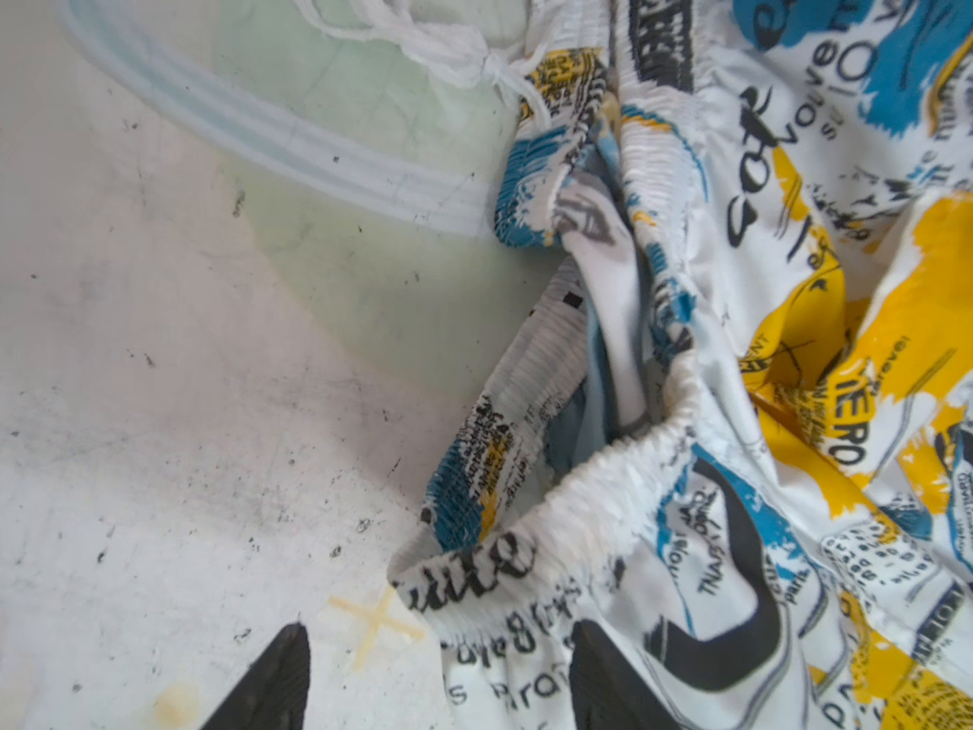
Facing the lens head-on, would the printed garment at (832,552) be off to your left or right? left
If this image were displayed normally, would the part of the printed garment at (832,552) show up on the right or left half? right
